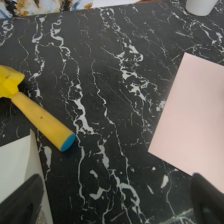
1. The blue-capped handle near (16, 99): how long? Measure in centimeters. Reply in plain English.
At full length, the blue-capped handle near (16, 99) measures close to 10.5 centimeters.
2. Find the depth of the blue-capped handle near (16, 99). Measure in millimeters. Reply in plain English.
The z-distance from the camera to the blue-capped handle near (16, 99) is 209 millimeters.
